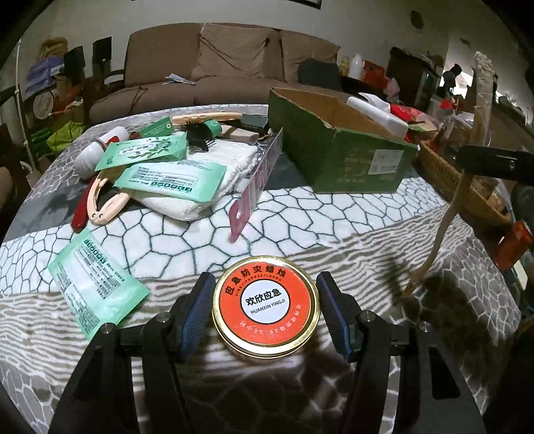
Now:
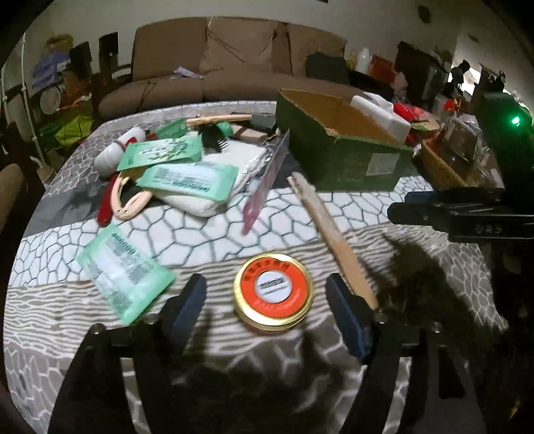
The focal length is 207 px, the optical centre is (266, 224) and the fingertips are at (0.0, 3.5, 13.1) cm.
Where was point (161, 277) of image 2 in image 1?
[133, 291]
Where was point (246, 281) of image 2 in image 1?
[228, 296]
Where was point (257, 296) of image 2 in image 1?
[243, 315]
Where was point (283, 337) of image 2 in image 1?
[280, 366]
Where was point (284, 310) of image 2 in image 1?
[280, 333]
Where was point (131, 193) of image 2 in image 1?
[109, 195]
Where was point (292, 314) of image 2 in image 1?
[292, 339]
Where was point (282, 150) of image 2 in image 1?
[275, 150]
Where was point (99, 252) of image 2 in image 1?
[70, 260]
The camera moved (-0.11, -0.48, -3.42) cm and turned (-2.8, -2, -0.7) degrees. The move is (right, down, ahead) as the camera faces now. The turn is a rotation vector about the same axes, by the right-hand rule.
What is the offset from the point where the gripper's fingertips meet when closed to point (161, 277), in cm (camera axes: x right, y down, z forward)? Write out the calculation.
Same point in image 1: (133, 291)
Lens distortion: too large to triangulate
Estimated depth ≈ 16.6 cm
Right of the camera ≈ -9.6 cm
Down from the camera ≈ 4.8 cm
Offset = (right, down, depth) − fingertips = (-9.6, 4.8, 16.6) − (0.0, 3.5, 13.1) = (-9.6, 1.3, 3.5) cm
Would closing now pinch that exact spot? no
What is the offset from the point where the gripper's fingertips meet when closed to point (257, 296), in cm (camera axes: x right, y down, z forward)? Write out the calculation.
Same point in image 1: (243, 315)
Lens distortion: too large to triangulate
Estimated depth ≈ 13.9 cm
Right of the camera ≈ -0.6 cm
Down from the camera ≈ 5.1 cm
Offset = (right, down, depth) − fingertips = (-0.6, 5.1, 13.9) − (0.0, 3.5, 13.1) = (-0.6, 1.6, 0.8) cm
Would closing now pinch that exact spot? maybe
